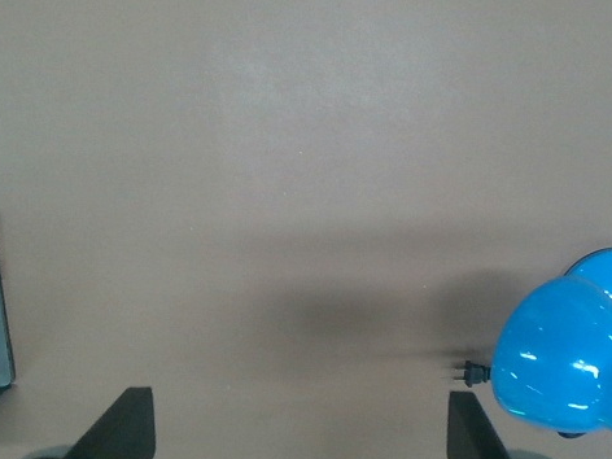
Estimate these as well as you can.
What depth would a depth sensor at the camera report for the surface at (12,27)?
(a) 54.6 cm (b) 30.4 cm
Answer: a
What's the depth of the surface at (357,101) in this frame?
(a) 25.2 cm (b) 52.8 cm
Answer: b
Let me know the depth of the surface at (110,187).
(a) 21.5 cm (b) 13.3 cm (c) 34.9 cm (d) 56.7 cm
Answer: d
Please compare the surface at (608,84) and the surface at (62,362) and say which is nearer to the camera.
(a) the surface at (608,84) (b) the surface at (62,362)
Answer: a
please estimate depth for the surface at (440,239)
(a) 234.2 cm (b) 113.0 cm (c) 54.5 cm
Answer: c
Let me know the depth of the surface at (205,403).
(a) 60.2 cm (b) 86.2 cm
Answer: a
How far are the surface at (110,187) and the surface at (12,27) from each other?
(a) 31.4 cm (b) 12.1 cm (c) 19.5 cm
Answer: c
